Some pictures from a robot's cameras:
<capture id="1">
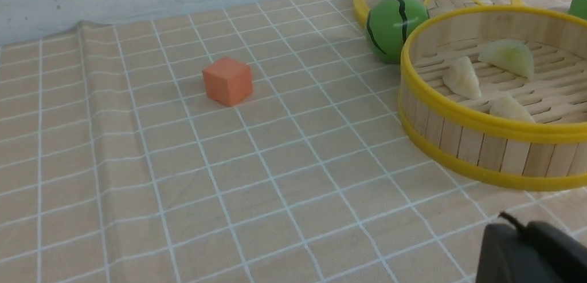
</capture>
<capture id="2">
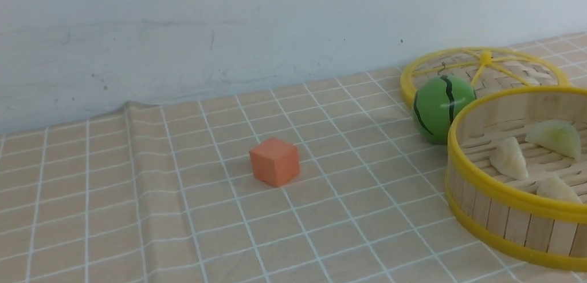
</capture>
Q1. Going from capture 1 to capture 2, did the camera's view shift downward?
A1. no

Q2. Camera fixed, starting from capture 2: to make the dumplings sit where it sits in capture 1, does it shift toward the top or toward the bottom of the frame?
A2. toward the top

